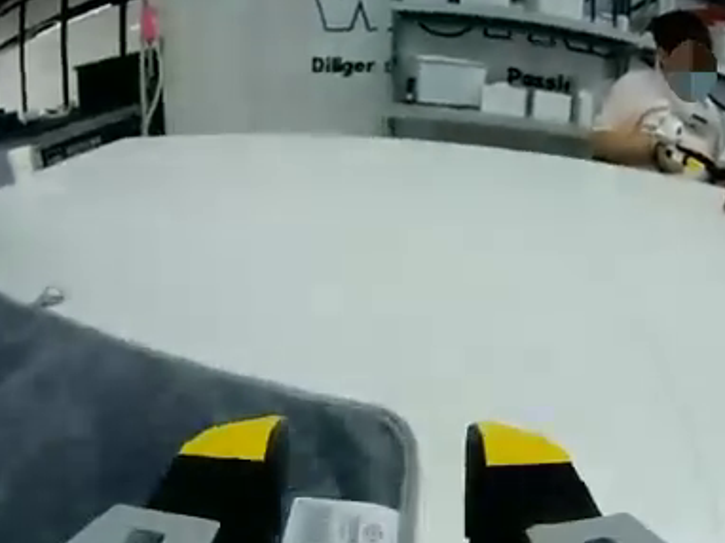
Report the point-to-point distance between the white label located at (342, 526) and pixel (173, 97). Round it.
=> They're about 313 centimeters apart.
What is the distance between the camera and pixel (213, 310)? Round it.
=> The depth is 31 centimeters.
Measure how far pixel (175, 97) and pixel (621, 183) are from each other. Round it.
=> ~292 centimeters
How far away does the white label located at (342, 526) sit from the point where this was shot? Round it.
=> 16 centimeters from the camera.
Give me the depth of pixel (196, 224). Round it.
=> That's 47 centimeters.
How far is pixel (109, 130) from where the picture was taken? Round it.
=> Its depth is about 229 centimeters.
How much farther away does pixel (175, 97) sit than pixel (640, 266)? Round it.
=> 219 centimeters behind.
